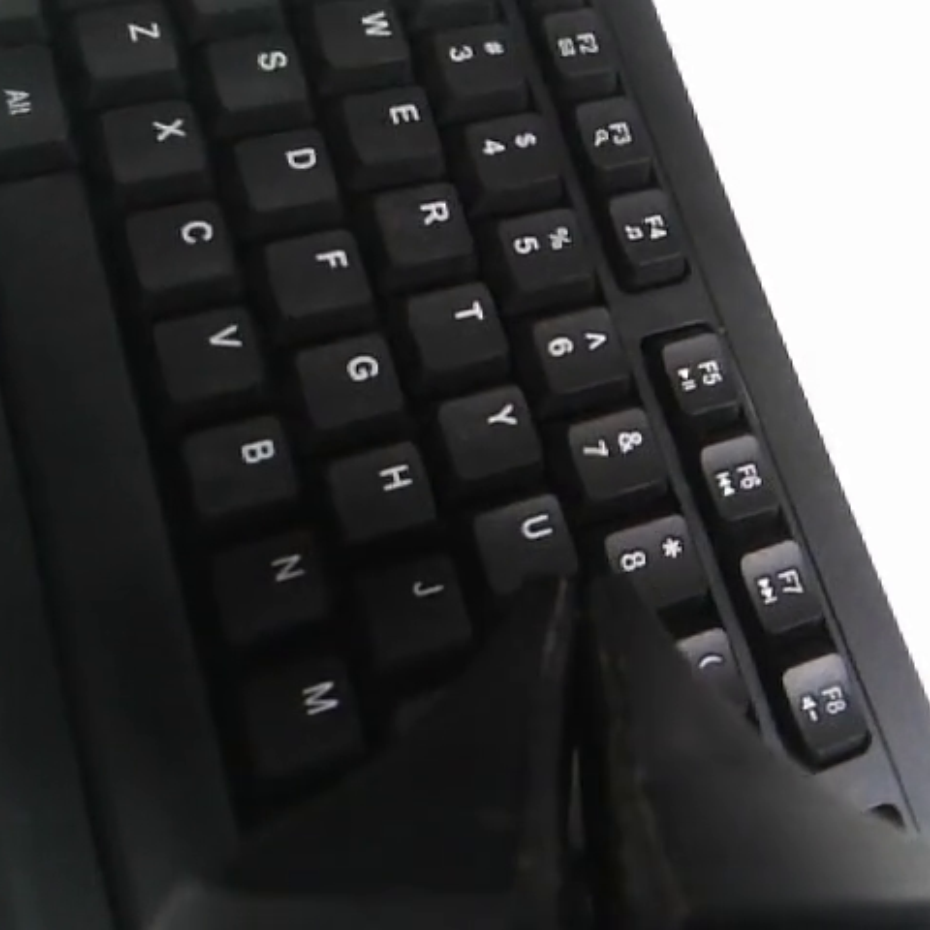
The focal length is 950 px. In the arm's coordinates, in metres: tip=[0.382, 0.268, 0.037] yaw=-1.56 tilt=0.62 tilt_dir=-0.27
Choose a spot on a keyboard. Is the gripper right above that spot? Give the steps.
Keyboard: at (376, 328)
Spot straight below the gripper: (538, 684)
Offset right in the image ≈ -0.027 m
Offset up in the image ≈ 0.056 m
Image right, in the arm's axes = (cos(yaw), sin(yaw)) = (cos(-1.56), sin(-1.56)) = (0.011, -1.000)
Image up, in the arm's axes = (-sin(yaw), cos(yaw)) = (1.000, 0.011)
Move = offset right × image right + offset up × image up = -0.027 × (0.011, -1.000) + 0.056 × (1.000, 0.011) = (0.056, 0.028) m
Target = tip + move = (0.382, 0.268) + (0.056, 0.028) = (0.438, 0.296) m
Distance to move = √(0.056² + 0.028²) = 0.063 m
Lined up (within 0.02 m)? 0.063 ≥ 0.02, so no
